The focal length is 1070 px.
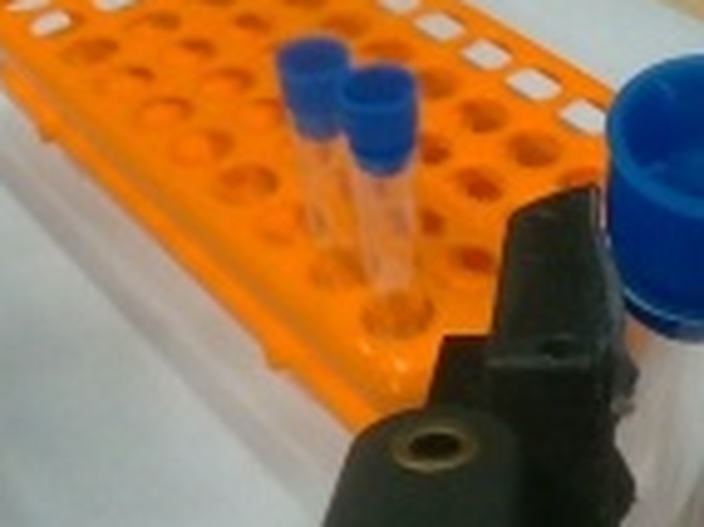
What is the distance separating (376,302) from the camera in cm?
26.4

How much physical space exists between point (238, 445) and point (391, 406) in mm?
64

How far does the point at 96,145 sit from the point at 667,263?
0.300m

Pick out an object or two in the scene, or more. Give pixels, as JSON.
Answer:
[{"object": "clear test tube", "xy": [686, 470]}]

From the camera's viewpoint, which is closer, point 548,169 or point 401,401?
point 401,401

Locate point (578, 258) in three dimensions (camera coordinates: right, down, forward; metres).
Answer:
(0.017, 0.000, 0.079)

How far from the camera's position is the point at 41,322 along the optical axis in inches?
13.70

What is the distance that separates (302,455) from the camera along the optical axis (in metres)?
0.301

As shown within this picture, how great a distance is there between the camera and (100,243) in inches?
14.55

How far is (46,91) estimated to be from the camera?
0.364 metres

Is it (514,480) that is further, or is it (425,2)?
(425,2)

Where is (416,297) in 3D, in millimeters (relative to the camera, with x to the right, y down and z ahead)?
(16, 8, 259)

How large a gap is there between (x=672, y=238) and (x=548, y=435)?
0.016 meters

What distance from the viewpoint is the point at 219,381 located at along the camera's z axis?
0.323 metres

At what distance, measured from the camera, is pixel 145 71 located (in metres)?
0.355

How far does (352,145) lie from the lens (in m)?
0.221

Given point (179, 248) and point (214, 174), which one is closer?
point (214, 174)
